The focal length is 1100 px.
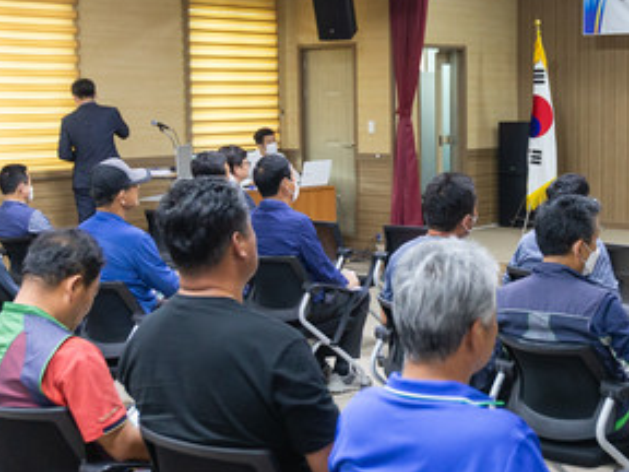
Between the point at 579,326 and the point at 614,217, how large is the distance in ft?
27.7

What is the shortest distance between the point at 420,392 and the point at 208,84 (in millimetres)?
9431

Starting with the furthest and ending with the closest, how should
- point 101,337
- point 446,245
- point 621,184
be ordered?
point 621,184 → point 101,337 → point 446,245

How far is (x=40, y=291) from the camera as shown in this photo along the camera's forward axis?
3.10 metres

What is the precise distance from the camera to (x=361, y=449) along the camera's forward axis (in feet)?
7.00

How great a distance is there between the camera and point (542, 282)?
12.0 ft

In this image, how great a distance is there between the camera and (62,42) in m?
10.2

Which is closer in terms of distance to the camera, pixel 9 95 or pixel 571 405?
pixel 571 405

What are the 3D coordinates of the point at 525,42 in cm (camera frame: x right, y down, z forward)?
(236, -217, 1226)

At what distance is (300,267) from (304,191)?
4672mm

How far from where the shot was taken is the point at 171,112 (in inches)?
432

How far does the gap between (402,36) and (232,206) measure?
26.7ft

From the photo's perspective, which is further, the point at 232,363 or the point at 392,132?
the point at 392,132

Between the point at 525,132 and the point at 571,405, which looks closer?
the point at 571,405

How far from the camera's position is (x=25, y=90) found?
32.6ft

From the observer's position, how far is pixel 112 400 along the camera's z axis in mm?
2902

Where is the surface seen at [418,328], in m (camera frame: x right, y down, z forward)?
(0.20, 0.18, 2.17)

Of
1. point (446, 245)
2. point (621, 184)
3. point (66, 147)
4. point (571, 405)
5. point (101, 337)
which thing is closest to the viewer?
point (446, 245)

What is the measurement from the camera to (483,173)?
1202 centimetres

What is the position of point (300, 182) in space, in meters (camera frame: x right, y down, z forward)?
(-0.12, -0.48, 10.08)

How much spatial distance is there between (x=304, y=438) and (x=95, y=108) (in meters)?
7.63

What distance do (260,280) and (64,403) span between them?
2.95m

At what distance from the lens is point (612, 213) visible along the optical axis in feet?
38.2
